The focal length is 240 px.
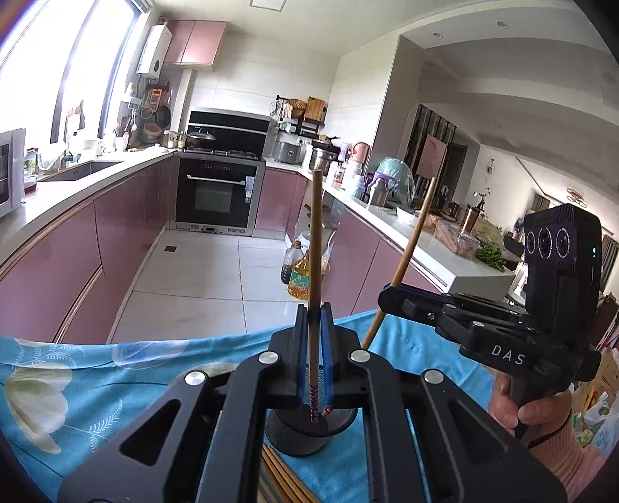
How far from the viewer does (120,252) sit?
101.0cm

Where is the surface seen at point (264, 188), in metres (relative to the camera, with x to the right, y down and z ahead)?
(-0.468, -0.600, 2.253)

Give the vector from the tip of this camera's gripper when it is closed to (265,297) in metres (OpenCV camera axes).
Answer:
(-0.332, 0.309, 1.523)

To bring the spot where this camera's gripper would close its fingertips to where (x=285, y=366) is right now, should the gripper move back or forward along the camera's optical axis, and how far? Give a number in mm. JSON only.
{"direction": "back", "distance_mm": 52}

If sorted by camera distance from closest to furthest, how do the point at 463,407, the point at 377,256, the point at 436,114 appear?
the point at 463,407 → the point at 377,256 → the point at 436,114

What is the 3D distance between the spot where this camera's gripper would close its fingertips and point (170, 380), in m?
0.29

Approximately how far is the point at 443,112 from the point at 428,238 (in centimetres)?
342.6

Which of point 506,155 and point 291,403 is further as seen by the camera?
point 506,155

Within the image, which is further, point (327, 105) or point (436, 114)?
point (436, 114)

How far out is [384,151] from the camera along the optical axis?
171.1cm

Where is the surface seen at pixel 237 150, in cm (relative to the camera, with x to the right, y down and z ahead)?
(-79.9, -106.3, 231.3)

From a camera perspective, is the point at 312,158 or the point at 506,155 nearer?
the point at 312,158

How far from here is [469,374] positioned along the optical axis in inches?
15.48

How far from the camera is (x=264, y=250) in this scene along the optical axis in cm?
228.5

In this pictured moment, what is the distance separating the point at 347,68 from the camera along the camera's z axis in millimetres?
2055

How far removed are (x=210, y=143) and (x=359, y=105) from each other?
1.48 metres

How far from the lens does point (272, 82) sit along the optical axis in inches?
87.48

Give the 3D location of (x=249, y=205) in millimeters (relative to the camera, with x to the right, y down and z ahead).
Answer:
(-623, -440, 2294)

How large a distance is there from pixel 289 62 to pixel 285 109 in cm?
63.3

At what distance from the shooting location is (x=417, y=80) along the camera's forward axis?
4.814 feet

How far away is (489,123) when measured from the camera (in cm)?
250.8

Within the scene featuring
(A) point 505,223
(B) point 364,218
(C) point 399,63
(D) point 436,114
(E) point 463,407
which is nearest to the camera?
(E) point 463,407

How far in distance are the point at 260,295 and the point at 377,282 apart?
938 millimetres

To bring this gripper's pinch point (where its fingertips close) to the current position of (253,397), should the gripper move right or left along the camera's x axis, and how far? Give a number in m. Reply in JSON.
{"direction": "left", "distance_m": 0.017}

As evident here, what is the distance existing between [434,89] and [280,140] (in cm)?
208.9

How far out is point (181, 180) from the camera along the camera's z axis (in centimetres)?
194.8

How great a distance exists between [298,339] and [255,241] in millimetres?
2364
